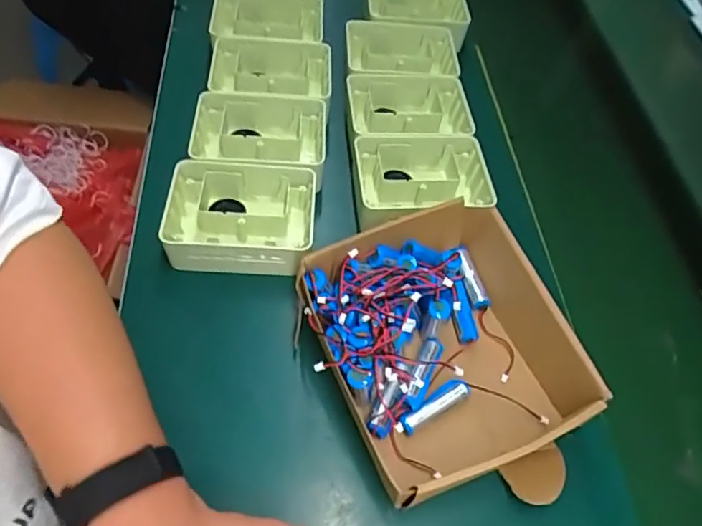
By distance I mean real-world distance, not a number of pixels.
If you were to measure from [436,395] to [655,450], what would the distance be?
8.25 inches

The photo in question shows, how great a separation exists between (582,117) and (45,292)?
98.2cm

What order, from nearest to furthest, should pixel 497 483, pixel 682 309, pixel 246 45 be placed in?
1. pixel 497 483
2. pixel 246 45
3. pixel 682 309

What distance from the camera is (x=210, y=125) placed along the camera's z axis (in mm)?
620

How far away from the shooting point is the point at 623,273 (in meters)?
0.993

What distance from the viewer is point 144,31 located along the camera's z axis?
111.1 cm

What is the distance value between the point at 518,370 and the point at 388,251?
0.165 m

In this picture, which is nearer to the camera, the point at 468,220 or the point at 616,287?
the point at 468,220

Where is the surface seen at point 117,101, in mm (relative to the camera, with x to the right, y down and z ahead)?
(-555, -384, 1279)

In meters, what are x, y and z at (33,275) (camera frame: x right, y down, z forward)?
(-0.214, 0.008, 0.364)

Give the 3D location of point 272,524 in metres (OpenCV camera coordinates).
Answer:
(-0.053, 0.177, 0.362)

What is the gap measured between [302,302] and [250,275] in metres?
0.089

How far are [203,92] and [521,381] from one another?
0.455m

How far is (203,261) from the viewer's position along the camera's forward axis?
0.514 metres

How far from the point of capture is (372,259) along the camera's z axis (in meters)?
0.489

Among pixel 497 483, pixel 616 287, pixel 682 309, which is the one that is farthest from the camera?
pixel 616 287

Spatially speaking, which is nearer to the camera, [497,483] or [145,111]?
[497,483]

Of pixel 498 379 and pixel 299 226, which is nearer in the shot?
pixel 498 379

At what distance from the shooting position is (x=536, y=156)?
3.465 ft

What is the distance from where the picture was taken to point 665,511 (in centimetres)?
45.5

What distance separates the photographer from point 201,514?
0.340 meters

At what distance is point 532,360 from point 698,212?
0.557m

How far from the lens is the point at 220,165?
54.6 cm
